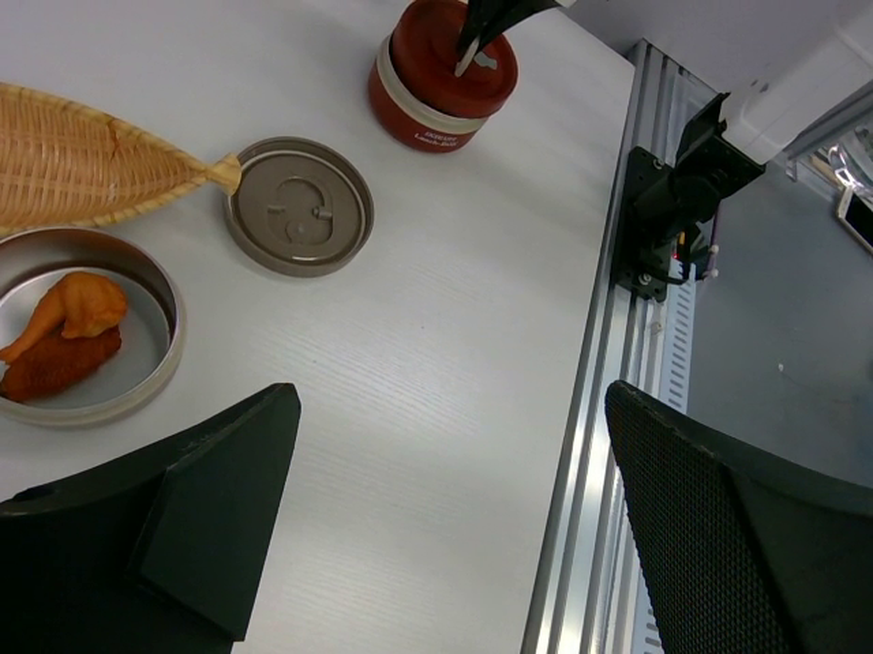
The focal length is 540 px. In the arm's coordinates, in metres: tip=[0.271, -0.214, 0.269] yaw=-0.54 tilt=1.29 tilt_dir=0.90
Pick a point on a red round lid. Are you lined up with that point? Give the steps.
Red round lid: pixel (428, 27)
Where the gripper would land, going straight down: (304, 485)
Offset right in the picture ≈ 0.051 m
Offset up in the picture ≈ 0.362 m
Picture right, in the arm's axes = (cos(yaw), sin(yaw)) = (cos(-0.54), sin(-0.54)) = (0.858, -0.514)
Picture up, in the arm's axes = (-sin(yaw), cos(yaw)) = (0.514, 0.858)
Move = offset right × picture right + offset up × picture up = 0.051 × (0.858, -0.514) + 0.362 × (0.514, 0.858) = (0.230, 0.284) m
Target = tip + move = (0.271, -0.214) + (0.230, 0.284) = (0.501, 0.070) m
Distance to move = √(0.230² + 0.284²) = 0.365 m
Lined up (within 0.02 m)? 0.365 ≥ 0.02, so no
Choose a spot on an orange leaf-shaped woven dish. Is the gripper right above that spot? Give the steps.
Orange leaf-shaped woven dish: pixel (77, 166)
Where the gripper would land, going straight down: (304, 485)
Offset right in the picture ≈ -0.176 m
Offset up in the picture ≈ 0.199 m
Picture right, in the arm's axes = (cos(yaw), sin(yaw)) = (cos(-0.54), sin(-0.54)) = (0.858, -0.514)
Picture up, in the arm's axes = (-sin(yaw), cos(yaw)) = (0.514, 0.858)
Move = offset right × picture right + offset up × picture up = -0.176 × (0.858, -0.514) + 0.199 × (0.514, 0.858) = (-0.049, 0.261) m
Target = tip + move = (0.271, -0.214) + (-0.049, 0.261) = (0.222, 0.047) m
Distance to move = √((-0.049)² + 0.261²) = 0.266 m
Lined up (within 0.02 m)? 0.266 ≥ 0.02, so no
